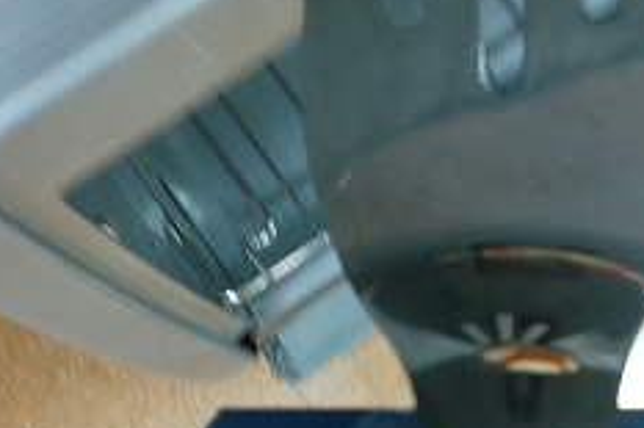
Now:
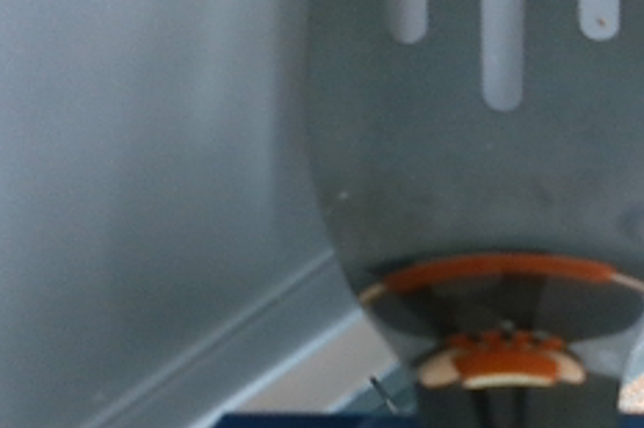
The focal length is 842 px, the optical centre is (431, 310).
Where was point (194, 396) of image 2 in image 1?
out of view
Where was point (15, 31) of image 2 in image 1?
out of view
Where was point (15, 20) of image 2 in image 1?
out of view
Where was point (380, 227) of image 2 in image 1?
moved
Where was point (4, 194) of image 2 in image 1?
out of view
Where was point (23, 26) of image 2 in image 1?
out of view
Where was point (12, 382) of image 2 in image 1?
out of view
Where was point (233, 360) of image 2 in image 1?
out of view
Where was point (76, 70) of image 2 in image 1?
out of view
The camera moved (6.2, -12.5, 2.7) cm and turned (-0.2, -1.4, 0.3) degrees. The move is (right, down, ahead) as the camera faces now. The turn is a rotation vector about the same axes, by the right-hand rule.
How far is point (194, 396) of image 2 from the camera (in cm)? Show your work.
Same point in image 1: out of view, so can't triangulate
Depth by eye ≈ 12.1 cm
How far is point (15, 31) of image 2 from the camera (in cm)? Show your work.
Same point in image 1: out of view, so can't triangulate
Depth by eye ≈ 12.3 cm
